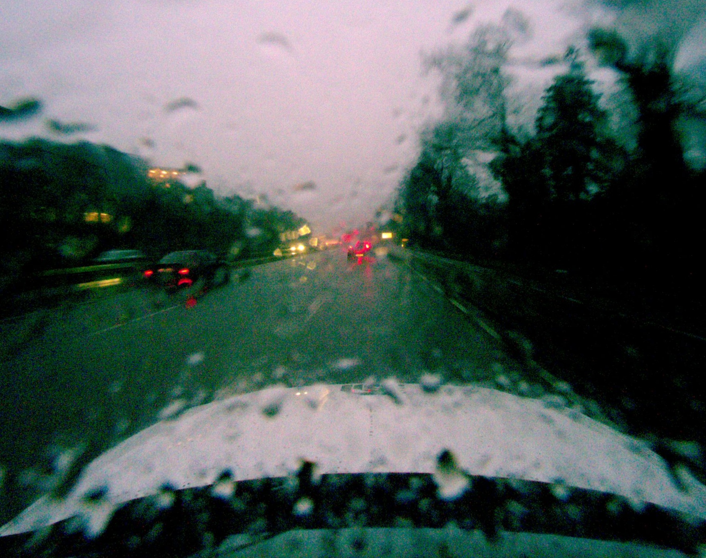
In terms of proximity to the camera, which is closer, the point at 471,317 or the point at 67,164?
the point at 471,317

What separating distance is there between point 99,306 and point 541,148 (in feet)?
102

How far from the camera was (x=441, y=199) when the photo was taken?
60667 mm

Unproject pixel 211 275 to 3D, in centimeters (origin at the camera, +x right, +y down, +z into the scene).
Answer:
(-545, -16, 1544)

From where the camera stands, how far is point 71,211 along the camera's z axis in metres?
40.3

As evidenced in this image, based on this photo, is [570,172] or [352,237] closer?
[352,237]

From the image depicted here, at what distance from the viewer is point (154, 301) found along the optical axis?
11.7 m

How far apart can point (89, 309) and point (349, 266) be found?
17.9 meters

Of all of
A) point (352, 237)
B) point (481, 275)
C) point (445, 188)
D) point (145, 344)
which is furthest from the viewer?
point (445, 188)

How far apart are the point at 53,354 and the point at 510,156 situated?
3083 cm

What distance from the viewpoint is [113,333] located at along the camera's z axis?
738cm

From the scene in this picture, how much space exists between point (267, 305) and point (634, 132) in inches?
1140

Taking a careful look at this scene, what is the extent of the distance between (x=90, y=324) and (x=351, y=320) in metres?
5.35

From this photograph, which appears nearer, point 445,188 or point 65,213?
point 65,213

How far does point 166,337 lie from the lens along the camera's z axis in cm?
670

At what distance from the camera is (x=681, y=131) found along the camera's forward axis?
947 inches

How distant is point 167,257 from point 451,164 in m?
29.2

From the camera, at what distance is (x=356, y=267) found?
86.3 ft

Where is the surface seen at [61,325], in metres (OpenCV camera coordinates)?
(-5.78, 0.87, 8.16)

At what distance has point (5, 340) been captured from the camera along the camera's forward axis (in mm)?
7061

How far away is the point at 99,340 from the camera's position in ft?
22.7

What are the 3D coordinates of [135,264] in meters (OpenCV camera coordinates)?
(-6.51, -0.47, 12.02)

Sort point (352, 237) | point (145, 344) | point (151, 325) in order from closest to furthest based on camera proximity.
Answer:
point (145, 344) < point (151, 325) < point (352, 237)
